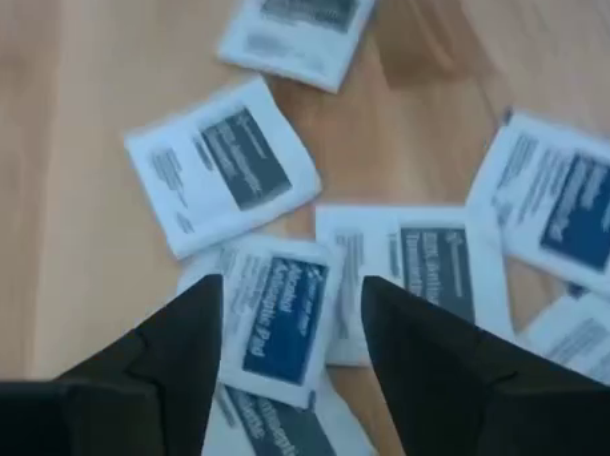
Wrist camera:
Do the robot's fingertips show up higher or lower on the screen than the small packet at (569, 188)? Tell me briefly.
In the photo, the robot's fingertips appear lower than the small packet at (569, 188).
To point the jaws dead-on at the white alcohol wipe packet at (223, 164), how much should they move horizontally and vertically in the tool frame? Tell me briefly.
You'd move 0.02m left and 0.02m up.
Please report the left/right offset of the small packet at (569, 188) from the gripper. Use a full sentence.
In the left-right direction, the small packet at (569, 188) is displaced from the claw by 0.09m right.
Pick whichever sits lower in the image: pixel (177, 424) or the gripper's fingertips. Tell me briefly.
Pixel (177, 424) is lower in the image.
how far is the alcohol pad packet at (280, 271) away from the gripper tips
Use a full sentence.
The Euclidean distance from the gripper fingertips to the alcohol pad packet at (280, 271) is 0.03m.
